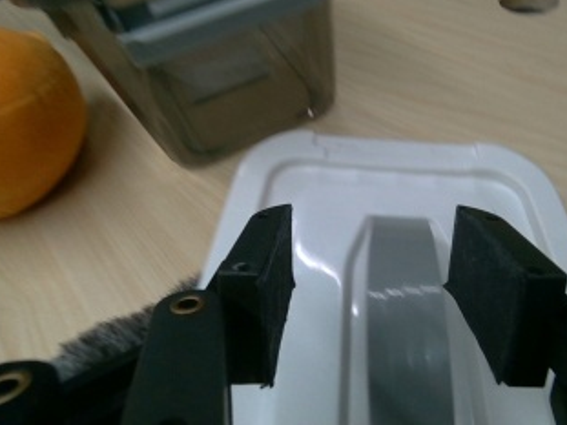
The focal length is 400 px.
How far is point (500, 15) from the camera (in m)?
0.34
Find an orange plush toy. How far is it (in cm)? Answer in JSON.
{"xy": [15, 101], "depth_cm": 21.6}
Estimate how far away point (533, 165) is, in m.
0.23
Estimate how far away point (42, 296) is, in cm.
22.1
